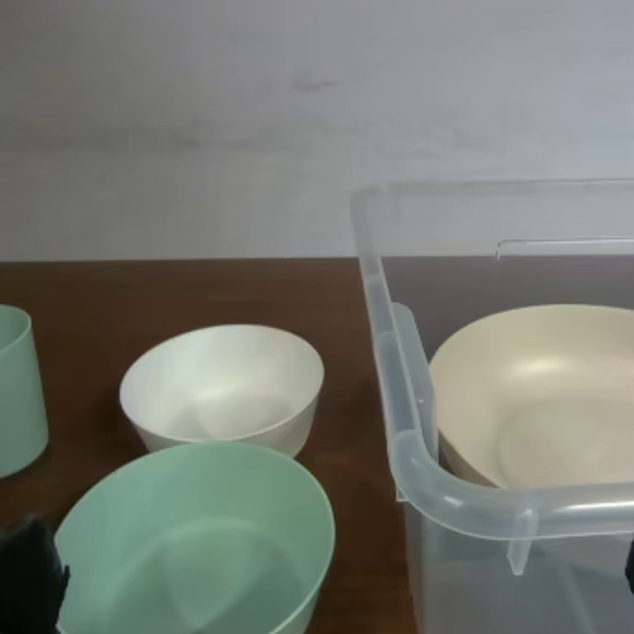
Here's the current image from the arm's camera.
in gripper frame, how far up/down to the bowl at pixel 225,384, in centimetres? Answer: 14 centimetres down.
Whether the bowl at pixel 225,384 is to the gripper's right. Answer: No.
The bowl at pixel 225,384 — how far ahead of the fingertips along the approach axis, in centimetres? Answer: About 28 centimetres.
